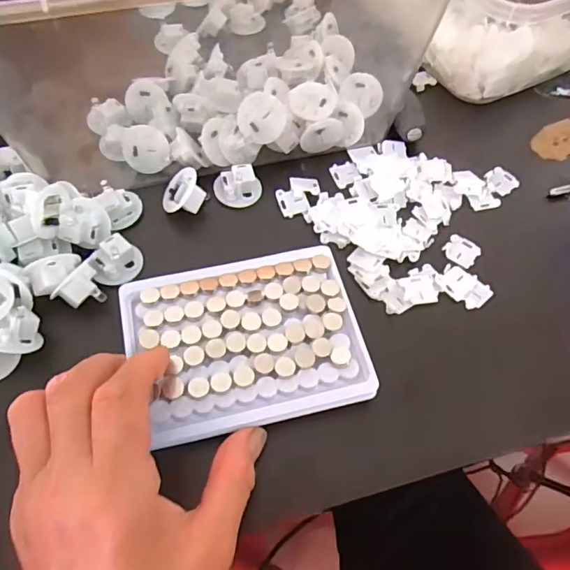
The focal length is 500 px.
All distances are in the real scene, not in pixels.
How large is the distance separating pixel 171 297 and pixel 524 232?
245 millimetres

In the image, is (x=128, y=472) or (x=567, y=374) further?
(x=567, y=374)

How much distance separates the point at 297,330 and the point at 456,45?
0.898 feet

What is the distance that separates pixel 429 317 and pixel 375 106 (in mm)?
176

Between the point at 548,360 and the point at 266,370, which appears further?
the point at 548,360

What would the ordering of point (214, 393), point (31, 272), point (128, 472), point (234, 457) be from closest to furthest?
1. point (128, 472)
2. point (234, 457)
3. point (214, 393)
4. point (31, 272)

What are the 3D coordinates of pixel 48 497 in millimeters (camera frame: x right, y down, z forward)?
(-93, 83, 196)

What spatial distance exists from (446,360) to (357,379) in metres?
0.058

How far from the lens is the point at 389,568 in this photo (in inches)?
19.18

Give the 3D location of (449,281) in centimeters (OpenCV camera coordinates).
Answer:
(10.5, -0.2, 31.8)

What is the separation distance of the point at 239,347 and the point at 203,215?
0.117 m

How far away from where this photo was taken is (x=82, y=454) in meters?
0.203

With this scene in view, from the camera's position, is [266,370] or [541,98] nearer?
[266,370]

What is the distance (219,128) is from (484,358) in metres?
0.233

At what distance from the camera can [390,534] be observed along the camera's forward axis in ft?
1.645

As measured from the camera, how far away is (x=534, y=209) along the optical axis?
359 millimetres

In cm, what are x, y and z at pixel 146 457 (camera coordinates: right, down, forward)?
(-5.8, 7.2, 20.8)

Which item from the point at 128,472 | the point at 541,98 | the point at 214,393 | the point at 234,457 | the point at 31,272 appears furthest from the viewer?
the point at 541,98

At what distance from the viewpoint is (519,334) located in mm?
308

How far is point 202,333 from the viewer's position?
0.915 ft

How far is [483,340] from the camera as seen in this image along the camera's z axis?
0.993 ft

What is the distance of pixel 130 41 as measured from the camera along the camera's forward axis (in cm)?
41.5

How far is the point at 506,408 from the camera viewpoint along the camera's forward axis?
279 mm
